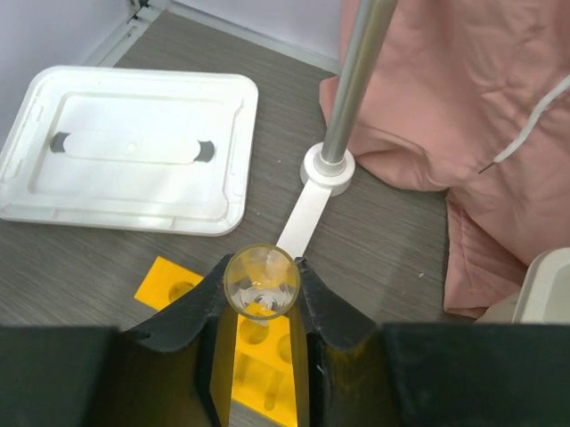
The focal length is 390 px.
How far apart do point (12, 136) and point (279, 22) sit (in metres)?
0.369

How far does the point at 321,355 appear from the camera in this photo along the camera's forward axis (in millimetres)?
68

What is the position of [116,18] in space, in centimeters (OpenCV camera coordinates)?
(-25.6, -29.6, 57.3)

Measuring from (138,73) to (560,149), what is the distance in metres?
0.464

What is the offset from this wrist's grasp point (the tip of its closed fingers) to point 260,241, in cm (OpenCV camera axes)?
(-1.8, 1.1, 26.9)

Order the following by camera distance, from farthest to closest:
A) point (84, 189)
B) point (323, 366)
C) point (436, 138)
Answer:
point (84, 189), point (436, 138), point (323, 366)

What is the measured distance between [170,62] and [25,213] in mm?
268

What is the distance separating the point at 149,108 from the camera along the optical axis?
1.582 feet

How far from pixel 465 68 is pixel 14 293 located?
0.470 m

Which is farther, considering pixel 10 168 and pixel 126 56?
pixel 126 56

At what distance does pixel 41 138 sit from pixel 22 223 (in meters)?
0.111

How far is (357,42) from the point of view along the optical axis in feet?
0.870

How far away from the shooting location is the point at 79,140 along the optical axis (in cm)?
46.1

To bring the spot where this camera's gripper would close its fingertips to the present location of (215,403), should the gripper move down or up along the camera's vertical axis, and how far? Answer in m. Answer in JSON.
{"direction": "down", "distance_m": 0.024}

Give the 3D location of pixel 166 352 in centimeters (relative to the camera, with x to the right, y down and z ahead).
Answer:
(-1.5, 1.8, 4.8)

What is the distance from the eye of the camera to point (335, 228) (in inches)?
16.75

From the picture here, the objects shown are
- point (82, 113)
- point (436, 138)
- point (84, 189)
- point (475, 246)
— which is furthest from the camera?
point (82, 113)

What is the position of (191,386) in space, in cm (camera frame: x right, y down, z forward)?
(-1.6, 2.9, 6.3)

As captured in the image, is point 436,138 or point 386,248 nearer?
point 436,138

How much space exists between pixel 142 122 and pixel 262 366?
1.057 ft

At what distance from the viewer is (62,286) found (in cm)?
39.1

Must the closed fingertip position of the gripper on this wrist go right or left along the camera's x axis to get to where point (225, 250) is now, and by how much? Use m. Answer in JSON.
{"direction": "left", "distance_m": 0.055}

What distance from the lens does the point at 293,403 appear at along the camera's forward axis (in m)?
0.340

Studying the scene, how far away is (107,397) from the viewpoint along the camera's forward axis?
38 mm

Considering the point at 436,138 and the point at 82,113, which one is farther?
the point at 82,113

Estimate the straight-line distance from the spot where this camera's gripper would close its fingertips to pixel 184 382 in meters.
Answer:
0.091

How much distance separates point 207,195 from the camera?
0.433m
